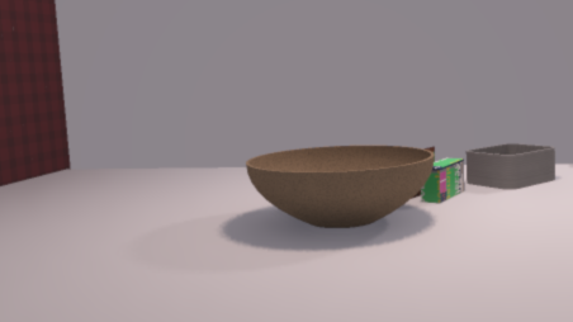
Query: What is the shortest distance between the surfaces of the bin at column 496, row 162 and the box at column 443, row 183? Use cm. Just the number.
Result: 5
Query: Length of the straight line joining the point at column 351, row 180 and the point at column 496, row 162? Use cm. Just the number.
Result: 35
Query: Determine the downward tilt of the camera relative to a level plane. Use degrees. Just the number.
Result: 8
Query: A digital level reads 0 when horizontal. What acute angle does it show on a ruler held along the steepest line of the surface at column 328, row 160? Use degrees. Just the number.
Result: 69
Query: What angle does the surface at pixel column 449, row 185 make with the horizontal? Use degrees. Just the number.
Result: 90
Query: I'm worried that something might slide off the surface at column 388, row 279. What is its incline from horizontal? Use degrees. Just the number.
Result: 0
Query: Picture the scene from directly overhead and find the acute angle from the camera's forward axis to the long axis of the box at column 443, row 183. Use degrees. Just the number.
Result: 37
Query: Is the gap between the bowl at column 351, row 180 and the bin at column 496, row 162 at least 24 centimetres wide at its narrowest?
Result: Nope.
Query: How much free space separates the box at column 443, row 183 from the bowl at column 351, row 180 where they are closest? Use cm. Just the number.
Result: 3
